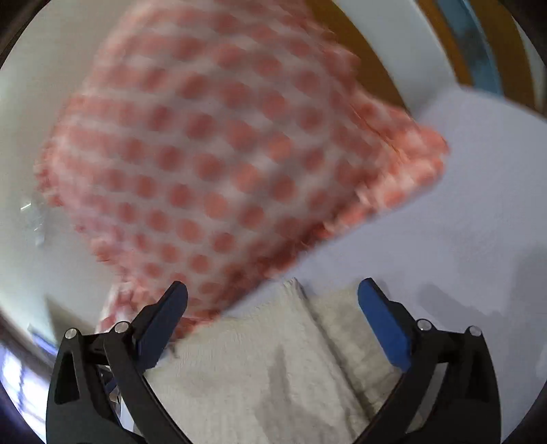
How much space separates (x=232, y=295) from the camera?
27.0 cm

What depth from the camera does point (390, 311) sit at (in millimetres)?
76

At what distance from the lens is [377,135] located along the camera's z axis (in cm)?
21.7

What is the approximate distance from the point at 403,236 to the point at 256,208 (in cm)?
14.1

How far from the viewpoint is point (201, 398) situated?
7.48 inches

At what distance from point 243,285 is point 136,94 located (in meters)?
0.253

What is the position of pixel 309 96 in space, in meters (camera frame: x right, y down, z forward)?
(0.035, -0.121, 0.172)

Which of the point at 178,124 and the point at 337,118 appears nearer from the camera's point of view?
the point at 178,124

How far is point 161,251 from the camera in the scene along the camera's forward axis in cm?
21.5

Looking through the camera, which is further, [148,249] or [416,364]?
[148,249]

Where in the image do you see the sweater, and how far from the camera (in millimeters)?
(274, 369), 168 millimeters

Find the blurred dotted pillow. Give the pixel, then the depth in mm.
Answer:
(222,154), 179 mm

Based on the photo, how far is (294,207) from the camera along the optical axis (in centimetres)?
20.9

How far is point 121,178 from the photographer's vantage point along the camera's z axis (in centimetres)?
17.1

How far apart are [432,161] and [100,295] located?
2.442 feet

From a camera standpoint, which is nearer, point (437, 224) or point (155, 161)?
point (437, 224)

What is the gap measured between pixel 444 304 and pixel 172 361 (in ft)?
1.281

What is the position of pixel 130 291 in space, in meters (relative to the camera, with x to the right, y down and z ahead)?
(-0.244, 0.116, 0.290)

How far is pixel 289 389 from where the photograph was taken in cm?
14.4

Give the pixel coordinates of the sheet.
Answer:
(462, 205)
